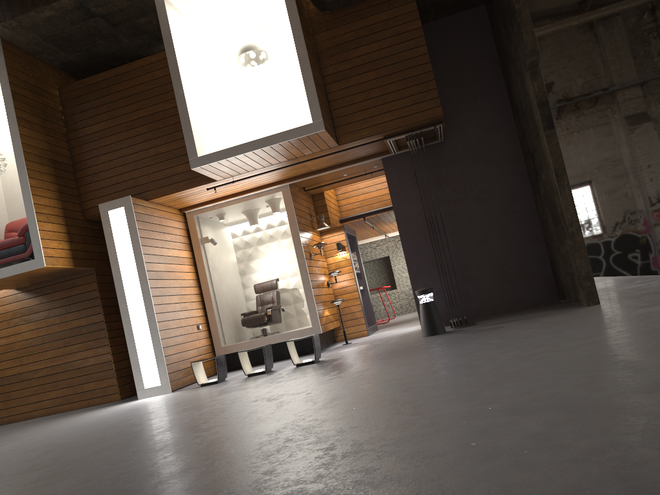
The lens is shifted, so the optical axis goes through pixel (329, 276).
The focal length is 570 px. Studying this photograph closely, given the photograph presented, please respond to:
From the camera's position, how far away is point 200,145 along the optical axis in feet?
27.1

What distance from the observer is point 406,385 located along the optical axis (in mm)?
4375

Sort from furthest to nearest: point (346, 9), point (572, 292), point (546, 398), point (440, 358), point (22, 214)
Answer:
1. point (22, 214)
2. point (346, 9)
3. point (572, 292)
4. point (440, 358)
5. point (546, 398)

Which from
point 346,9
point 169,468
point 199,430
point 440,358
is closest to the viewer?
point 169,468

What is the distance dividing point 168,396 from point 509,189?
625 centimetres

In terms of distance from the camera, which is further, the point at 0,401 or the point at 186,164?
the point at 0,401

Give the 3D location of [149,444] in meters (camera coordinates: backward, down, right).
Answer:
(-4.33, 1.28, -1.37)

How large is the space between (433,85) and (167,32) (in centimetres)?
391

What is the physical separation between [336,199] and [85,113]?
218 inches

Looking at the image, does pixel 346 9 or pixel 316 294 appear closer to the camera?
pixel 346 9

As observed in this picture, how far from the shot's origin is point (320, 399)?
465 centimetres

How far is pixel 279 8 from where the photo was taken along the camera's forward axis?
9274mm

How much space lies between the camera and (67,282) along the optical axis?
9.55m

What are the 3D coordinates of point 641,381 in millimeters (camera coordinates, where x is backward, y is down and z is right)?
(-2837, 526, 1549)

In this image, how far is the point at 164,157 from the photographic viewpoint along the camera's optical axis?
30.2ft

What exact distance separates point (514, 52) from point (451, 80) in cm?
163

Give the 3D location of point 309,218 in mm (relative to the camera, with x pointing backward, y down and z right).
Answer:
(-11108, -1126, -395)

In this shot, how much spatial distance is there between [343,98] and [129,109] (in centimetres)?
356

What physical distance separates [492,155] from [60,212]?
7.02m

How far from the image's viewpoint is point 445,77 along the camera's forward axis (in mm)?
9643

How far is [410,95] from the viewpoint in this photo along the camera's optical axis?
27.5 ft

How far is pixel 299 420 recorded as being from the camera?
3.91 m

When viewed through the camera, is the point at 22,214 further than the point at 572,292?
Yes
